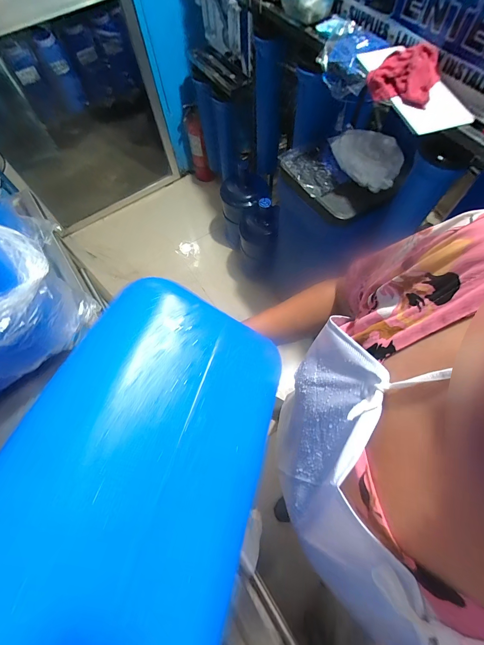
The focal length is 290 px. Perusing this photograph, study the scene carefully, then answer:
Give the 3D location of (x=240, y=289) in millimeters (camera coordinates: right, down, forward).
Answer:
(-10, -193, 1701)

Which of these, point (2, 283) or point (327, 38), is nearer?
point (2, 283)

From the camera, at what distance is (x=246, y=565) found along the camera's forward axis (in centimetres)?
71.0

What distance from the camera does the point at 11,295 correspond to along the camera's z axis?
1.454 feet

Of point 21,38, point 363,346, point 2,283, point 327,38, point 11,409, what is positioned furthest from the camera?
point 21,38

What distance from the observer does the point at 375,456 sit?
22.5cm

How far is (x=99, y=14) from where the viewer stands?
5.478 feet

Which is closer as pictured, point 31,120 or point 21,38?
point 21,38

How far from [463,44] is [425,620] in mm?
1019

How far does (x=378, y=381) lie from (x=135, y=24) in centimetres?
186.8

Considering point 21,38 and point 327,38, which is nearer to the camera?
point 327,38

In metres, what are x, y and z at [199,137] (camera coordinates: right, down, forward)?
(-0.247, -1.074, 1.681)

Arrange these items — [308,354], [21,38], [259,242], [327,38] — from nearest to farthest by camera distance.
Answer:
[308,354] < [327,38] < [259,242] < [21,38]

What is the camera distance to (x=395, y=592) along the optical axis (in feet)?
0.61

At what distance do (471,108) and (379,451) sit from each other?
0.80 m

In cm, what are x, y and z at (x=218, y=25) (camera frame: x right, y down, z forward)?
(-9.7, -122.0, 119.3)

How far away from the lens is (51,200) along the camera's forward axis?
80.04 inches

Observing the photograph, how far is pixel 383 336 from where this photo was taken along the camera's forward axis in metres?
0.25

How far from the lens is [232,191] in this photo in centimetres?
144.8

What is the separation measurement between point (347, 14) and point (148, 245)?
1.56m

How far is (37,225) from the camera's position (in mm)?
730

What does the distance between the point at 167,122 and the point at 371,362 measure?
75.07 inches

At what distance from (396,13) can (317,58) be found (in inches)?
7.69
